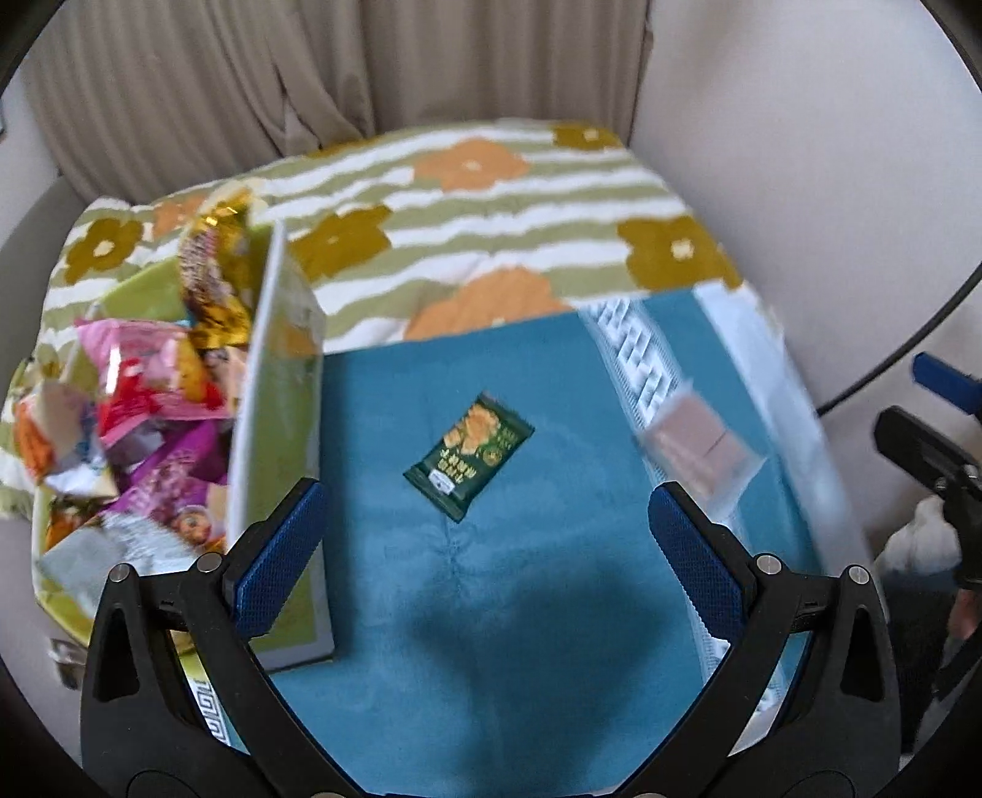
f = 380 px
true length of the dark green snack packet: 91 mm
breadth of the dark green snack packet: 47 mm
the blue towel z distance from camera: 214 mm
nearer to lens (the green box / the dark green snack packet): the green box
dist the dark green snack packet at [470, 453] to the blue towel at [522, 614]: 121 mm
